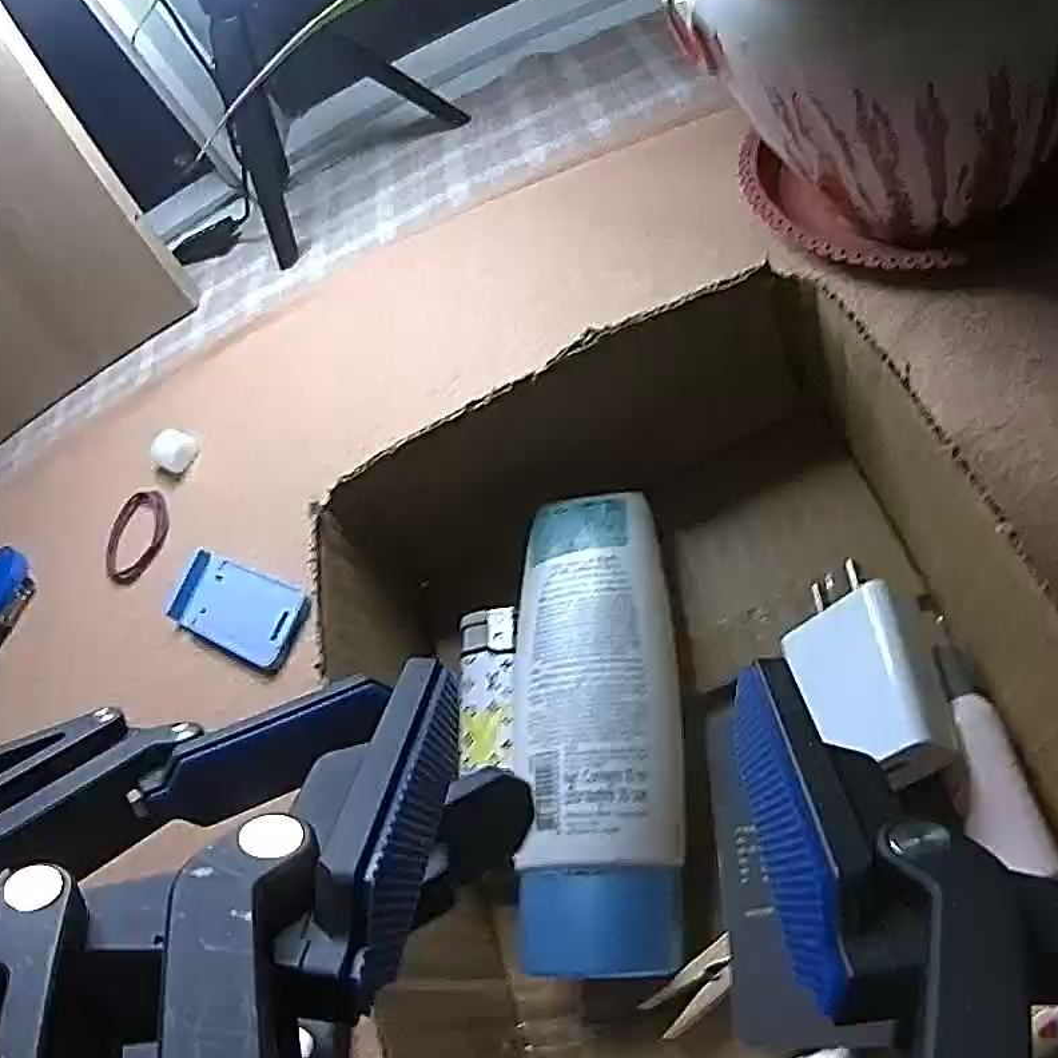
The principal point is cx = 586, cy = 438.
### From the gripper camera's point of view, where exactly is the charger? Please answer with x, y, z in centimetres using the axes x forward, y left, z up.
(19.1, -6.5, -4.7)

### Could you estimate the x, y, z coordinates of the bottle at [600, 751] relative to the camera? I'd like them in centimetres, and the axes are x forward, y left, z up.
(20.5, -0.2, -7.3)

